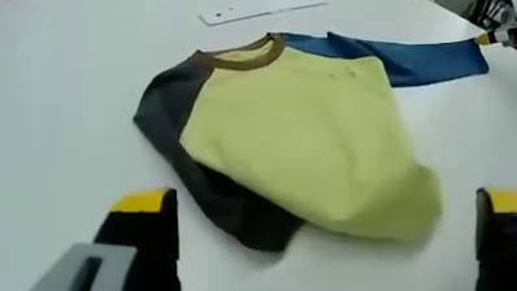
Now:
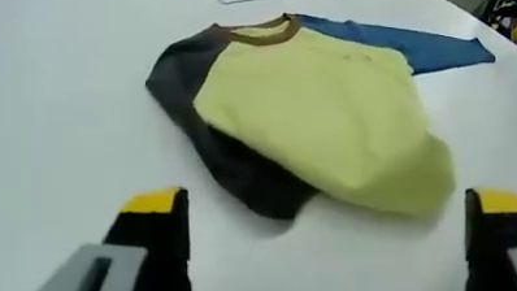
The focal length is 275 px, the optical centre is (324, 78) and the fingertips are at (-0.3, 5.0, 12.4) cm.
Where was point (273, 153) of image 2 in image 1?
[261, 187]
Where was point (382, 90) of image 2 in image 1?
[367, 110]
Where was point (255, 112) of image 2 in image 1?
[241, 143]
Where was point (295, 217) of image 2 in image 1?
[285, 249]
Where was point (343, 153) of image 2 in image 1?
[330, 183]
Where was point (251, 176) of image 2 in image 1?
[241, 212]
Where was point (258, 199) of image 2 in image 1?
[248, 234]
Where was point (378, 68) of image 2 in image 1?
[363, 85]
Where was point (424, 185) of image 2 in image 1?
[412, 212]
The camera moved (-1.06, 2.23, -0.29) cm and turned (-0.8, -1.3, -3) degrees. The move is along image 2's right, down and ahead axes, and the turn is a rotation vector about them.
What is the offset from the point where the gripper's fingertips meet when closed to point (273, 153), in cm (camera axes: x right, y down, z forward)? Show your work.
Same point in image 1: (261, 187)
Lens distortion: too large to triangulate
Depth ≈ 20.0 cm
Right of the camera ≈ -3.8 cm
Down from the camera ≈ 5.7 cm
From the fingertips = (right, down, depth) − fingertips = (-3.8, 5.7, 20.0) − (-0.3, 5.0, 12.4) = (-3.5, 0.7, 7.6) cm
Between the fingers? no
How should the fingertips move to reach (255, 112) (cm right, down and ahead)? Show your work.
Same point in image 1: (241, 143)
Lens distortion: too large to triangulate
Depth ≈ 24.0 cm
Right of the camera ≈ -6.2 cm
Down from the camera ≈ 3.1 cm
From the fingertips = (right, down, depth) − fingertips = (-6.2, 3.1, 24.0) − (-0.3, 5.0, 12.4) = (-5.9, -1.9, 11.6) cm
Between the fingers? no
